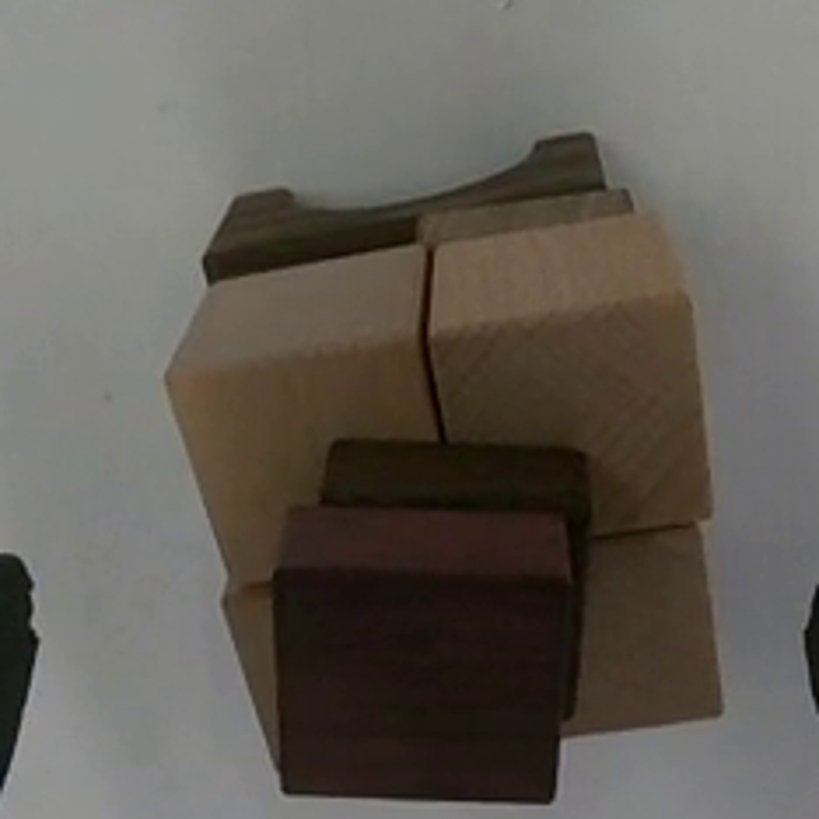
Is the dark reddish-brown block at column 425, row 628 under 0.8 in across? Write 1 for yes and 0 for no.
0
From what you can see on screen, is the light tan cube at column 558, row 323 up or down from the dark reddish-brown block at column 425, row 628?
up
For the dark reddish-brown block at column 425, row 628 to end up at the light tan cube at column 558, row 323, does it shift right or left?
right
